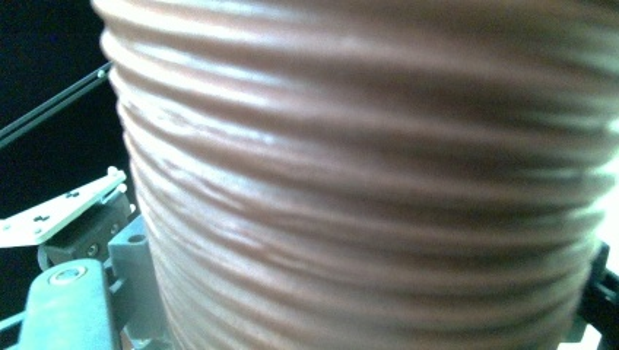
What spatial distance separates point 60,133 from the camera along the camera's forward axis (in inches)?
39.98

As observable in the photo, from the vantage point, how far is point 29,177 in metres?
0.969

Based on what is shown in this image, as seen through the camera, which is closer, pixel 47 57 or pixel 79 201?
pixel 79 201

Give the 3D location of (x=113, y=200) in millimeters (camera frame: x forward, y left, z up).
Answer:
(215, 133, -17)

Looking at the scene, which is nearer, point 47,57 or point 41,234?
point 41,234

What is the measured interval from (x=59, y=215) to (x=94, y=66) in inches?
43.91

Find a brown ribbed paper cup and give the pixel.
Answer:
(365, 175)

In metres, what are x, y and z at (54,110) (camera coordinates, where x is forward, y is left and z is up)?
(1.001, 0.808, 0.210)

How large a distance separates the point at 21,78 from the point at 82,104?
16.0 centimetres

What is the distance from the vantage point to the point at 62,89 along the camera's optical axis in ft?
3.322

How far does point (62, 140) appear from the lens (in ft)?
3.348

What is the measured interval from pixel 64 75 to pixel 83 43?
0.411 feet

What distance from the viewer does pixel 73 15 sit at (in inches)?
40.10

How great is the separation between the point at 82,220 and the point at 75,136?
106.8cm

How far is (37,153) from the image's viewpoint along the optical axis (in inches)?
38.50

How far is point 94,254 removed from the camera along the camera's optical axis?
0.656 feet

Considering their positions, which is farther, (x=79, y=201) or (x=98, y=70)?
(x=98, y=70)

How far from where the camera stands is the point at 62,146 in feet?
3.351
